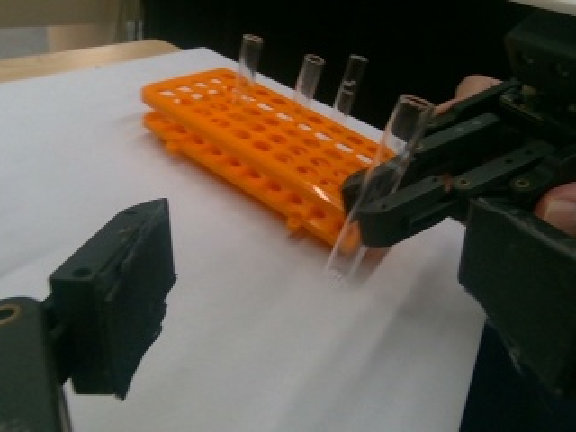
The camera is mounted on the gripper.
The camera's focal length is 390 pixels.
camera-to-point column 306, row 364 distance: 23 centimetres
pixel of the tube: column 382, row 170
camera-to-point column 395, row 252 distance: 33 centimetres
